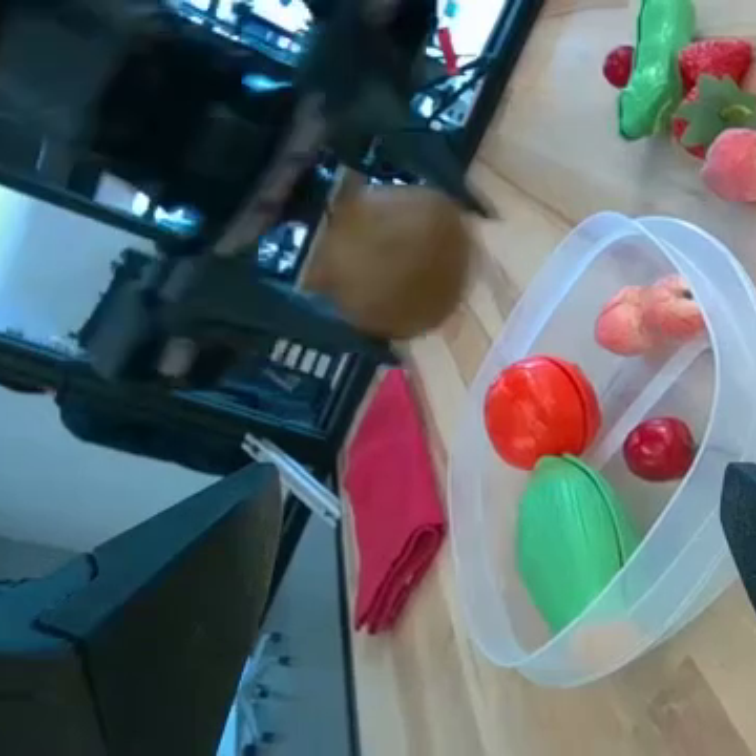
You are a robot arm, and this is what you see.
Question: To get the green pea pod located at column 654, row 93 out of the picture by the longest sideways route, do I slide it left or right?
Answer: left

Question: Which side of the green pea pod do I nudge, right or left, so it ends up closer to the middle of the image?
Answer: right

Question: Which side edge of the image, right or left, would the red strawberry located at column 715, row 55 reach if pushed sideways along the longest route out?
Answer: left

